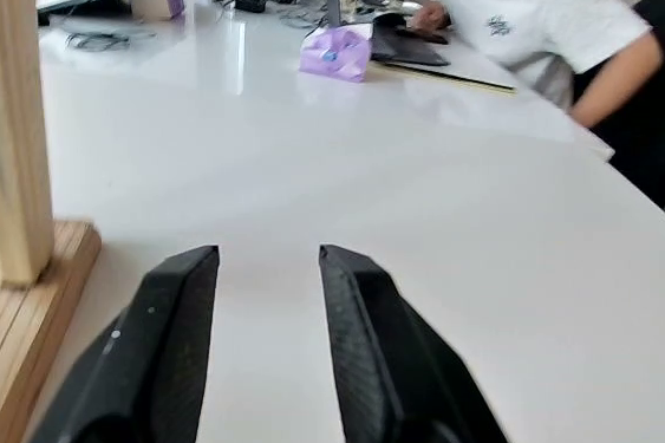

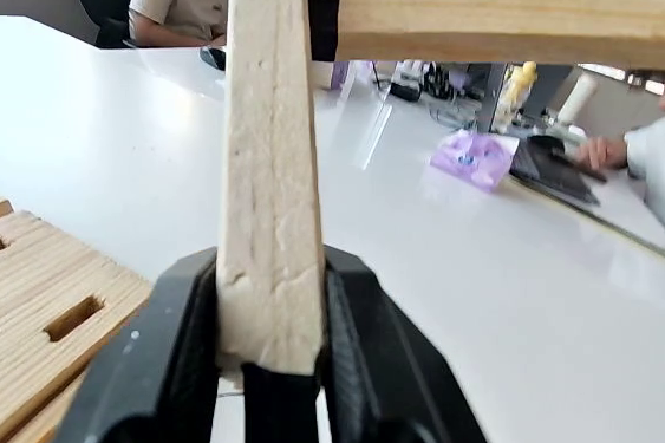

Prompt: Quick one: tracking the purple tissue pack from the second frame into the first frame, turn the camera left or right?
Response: left

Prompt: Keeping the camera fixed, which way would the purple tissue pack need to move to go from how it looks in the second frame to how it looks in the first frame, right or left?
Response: left

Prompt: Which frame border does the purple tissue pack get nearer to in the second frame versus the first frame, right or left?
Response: right

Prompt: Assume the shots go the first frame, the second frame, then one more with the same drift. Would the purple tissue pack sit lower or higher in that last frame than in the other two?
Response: lower

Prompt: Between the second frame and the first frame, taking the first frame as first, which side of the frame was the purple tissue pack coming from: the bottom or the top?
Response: the top

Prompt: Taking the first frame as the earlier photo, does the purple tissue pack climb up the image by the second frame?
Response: no

